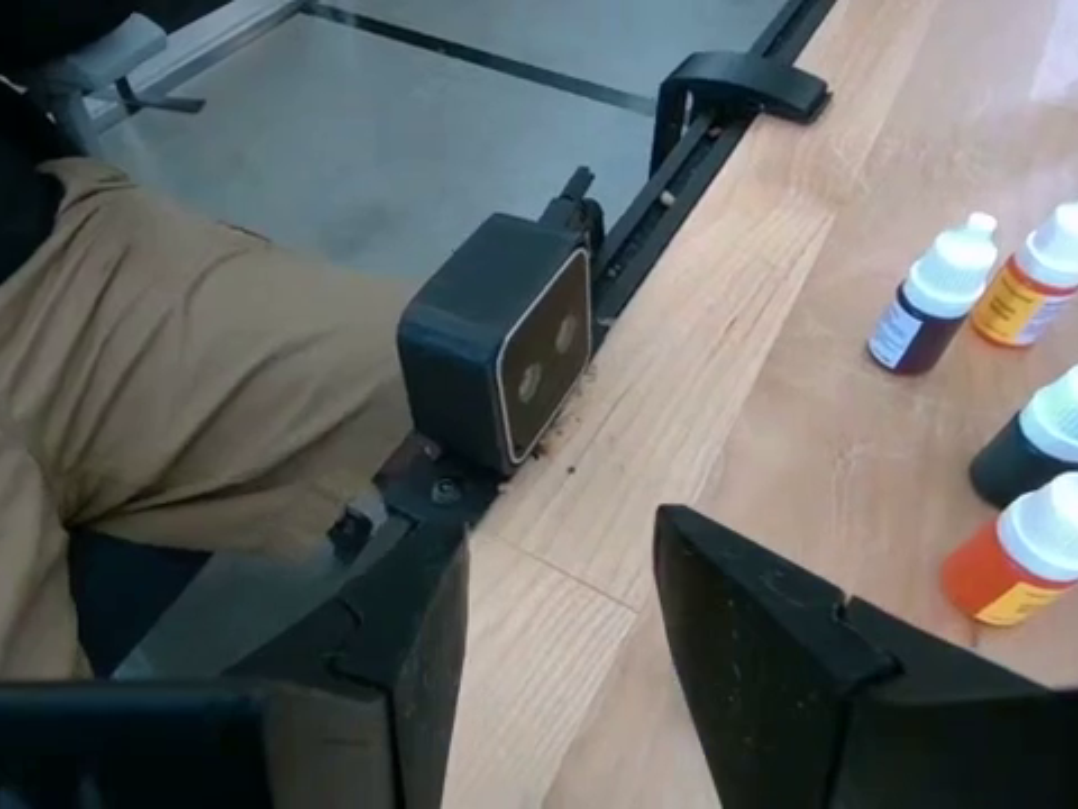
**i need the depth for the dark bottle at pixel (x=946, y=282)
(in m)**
0.181 m

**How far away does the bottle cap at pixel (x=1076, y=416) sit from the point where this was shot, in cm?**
15.3 cm

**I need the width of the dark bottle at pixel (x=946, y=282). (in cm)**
1.7 cm

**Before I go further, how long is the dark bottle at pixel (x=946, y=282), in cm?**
4.7 cm

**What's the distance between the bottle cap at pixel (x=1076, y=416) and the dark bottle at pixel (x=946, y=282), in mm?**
45 mm

